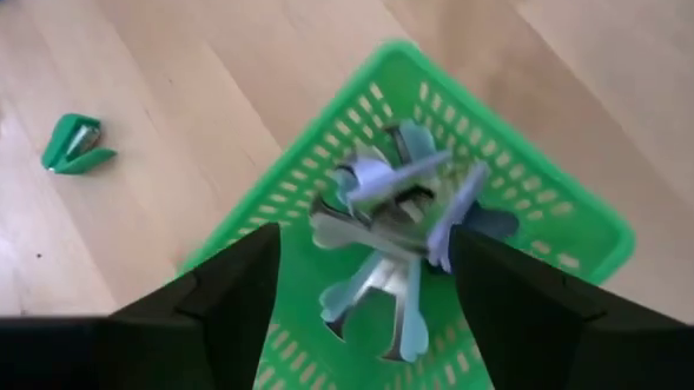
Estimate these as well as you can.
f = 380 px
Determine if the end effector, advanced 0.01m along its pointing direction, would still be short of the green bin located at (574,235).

yes

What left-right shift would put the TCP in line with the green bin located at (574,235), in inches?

2.9 to the right

